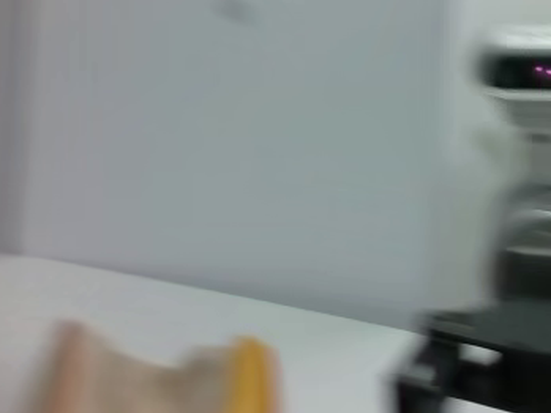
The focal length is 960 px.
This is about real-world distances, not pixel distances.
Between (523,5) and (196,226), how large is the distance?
96.1 cm

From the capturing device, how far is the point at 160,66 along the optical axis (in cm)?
91.5

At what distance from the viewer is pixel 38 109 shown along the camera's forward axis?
939 mm

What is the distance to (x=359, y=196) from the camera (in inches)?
35.63

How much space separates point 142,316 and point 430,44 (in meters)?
0.354

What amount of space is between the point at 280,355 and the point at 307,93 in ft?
0.858

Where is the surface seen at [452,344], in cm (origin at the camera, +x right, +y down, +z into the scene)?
(7.3, 5.7, 40.1)

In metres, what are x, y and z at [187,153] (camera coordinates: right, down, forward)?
(-0.085, -0.051, 0.923)

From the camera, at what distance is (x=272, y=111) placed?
35.62 inches

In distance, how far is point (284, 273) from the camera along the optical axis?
925mm

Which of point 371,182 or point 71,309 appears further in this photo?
point 371,182

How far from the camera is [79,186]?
944mm

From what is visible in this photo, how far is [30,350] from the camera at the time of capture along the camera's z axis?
2.282 feet

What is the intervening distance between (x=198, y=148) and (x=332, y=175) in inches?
5.18

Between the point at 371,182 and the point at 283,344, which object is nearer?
the point at 283,344

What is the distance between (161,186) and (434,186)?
26.1cm

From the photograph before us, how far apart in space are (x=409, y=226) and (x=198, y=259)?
0.206m

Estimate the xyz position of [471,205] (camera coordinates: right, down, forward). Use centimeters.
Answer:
(32.4, -0.1, 158.7)

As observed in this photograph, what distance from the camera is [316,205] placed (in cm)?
91.2

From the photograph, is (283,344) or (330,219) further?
(330,219)

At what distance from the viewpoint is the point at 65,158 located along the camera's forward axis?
0.942 meters
